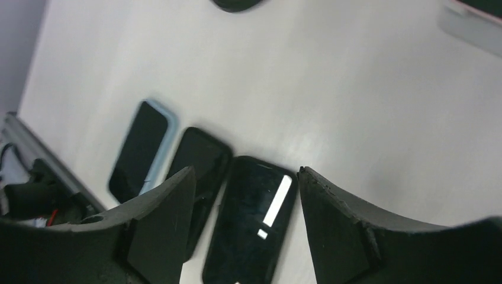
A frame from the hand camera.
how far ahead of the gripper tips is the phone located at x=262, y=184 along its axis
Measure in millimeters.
45 mm
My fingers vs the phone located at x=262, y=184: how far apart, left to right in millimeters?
Right 14 mm
